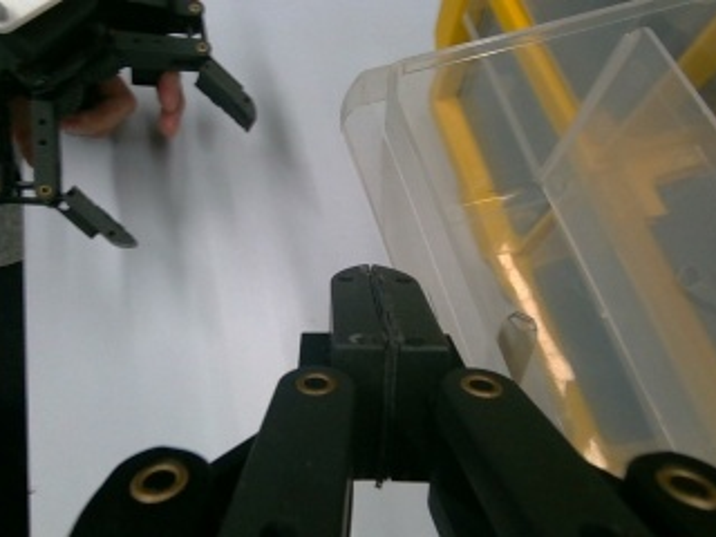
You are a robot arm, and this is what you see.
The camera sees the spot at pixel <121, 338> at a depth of 28.6 cm.
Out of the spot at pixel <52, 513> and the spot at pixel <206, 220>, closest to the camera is the spot at pixel <52, 513>.
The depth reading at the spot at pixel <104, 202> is 32.0 cm.
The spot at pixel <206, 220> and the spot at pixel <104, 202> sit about 7.4 cm from each other.
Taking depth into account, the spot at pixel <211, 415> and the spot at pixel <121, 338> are 7.4 cm apart.
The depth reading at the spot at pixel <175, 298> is 29.8 cm.
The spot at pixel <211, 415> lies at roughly 27.2 cm from the camera.
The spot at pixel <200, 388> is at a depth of 27.8 cm.
